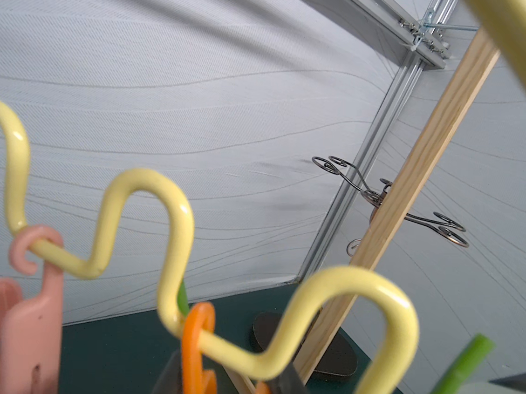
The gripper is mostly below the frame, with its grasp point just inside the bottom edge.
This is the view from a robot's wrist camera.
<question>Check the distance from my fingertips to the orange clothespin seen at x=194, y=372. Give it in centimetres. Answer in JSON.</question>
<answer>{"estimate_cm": 2.1}</answer>
